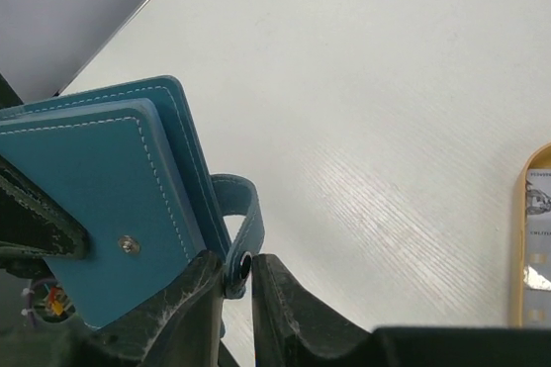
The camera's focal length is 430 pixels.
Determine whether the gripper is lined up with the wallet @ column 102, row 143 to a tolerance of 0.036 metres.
No
